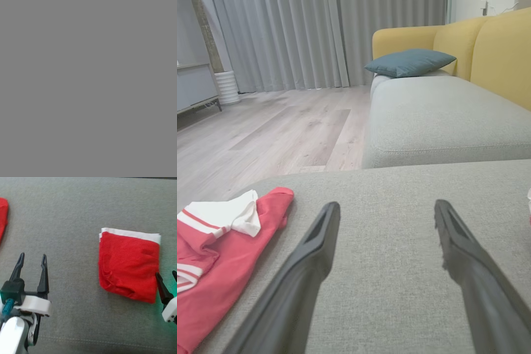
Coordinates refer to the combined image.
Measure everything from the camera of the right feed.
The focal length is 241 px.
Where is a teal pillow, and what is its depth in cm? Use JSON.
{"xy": [409, 63], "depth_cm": 155.8}
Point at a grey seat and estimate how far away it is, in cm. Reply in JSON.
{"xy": [454, 118], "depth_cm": 69.1}
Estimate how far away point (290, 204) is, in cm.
35.6
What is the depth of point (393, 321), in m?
0.196
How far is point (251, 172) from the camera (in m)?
1.289
